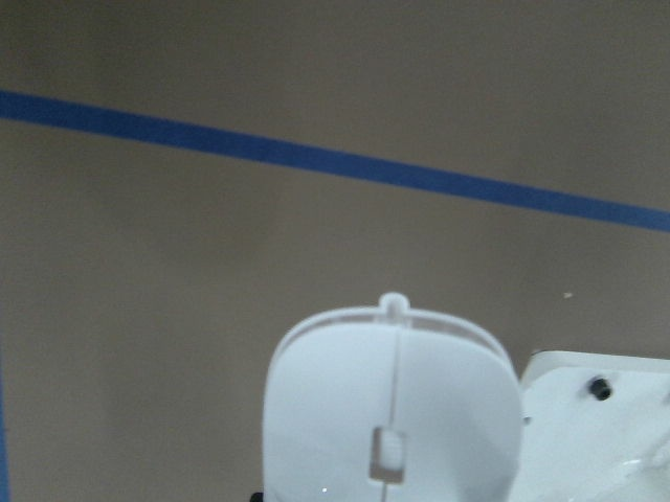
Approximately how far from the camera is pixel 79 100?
18.1 cm

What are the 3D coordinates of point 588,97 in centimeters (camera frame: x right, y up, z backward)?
(10.8, 6.6, -20.6)

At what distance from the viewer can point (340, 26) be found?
0.180 meters

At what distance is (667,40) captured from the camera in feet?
0.654

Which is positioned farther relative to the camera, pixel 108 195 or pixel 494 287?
pixel 494 287

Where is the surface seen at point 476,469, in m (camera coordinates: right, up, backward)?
(0.037, -0.057, -0.127)

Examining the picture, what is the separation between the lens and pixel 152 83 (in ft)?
0.598

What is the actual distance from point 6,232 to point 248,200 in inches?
3.84

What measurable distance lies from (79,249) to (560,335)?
0.244m

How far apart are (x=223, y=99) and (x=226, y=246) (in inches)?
2.42

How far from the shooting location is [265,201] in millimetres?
206

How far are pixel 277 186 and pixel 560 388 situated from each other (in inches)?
8.05

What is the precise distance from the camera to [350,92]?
19.1 cm

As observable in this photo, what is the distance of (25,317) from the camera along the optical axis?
21.4cm

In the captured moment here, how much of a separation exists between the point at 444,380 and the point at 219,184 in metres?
0.126

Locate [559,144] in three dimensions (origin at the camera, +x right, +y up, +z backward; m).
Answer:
(0.099, 0.048, -0.215)

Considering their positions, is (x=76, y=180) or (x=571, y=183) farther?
(x=571, y=183)

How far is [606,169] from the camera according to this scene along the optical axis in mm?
227

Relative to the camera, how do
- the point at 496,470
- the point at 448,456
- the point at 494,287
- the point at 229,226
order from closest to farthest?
the point at 448,456
the point at 496,470
the point at 229,226
the point at 494,287

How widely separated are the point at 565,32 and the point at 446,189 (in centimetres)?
7.7

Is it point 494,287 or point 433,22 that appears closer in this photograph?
point 433,22

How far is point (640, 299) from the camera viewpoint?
0.264m

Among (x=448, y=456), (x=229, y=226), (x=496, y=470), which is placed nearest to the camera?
(x=448, y=456)
